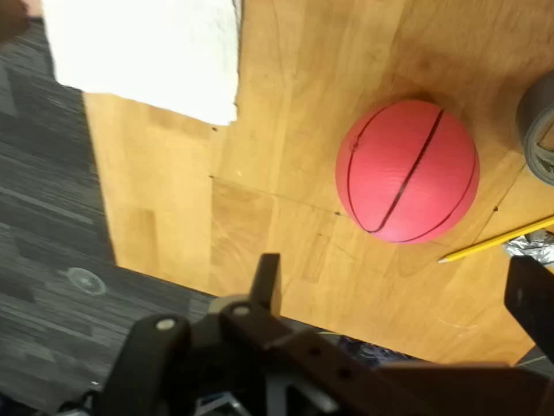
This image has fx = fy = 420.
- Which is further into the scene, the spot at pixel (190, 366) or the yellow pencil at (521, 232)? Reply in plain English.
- The more distant is the yellow pencil at (521, 232).
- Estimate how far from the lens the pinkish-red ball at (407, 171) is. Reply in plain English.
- I'd say 309 millimeters.
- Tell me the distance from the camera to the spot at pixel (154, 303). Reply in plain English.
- About 2236 millimeters.
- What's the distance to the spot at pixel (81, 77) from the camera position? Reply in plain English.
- Maybe 443 millimeters.
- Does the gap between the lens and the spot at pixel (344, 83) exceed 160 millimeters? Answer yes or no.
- Yes
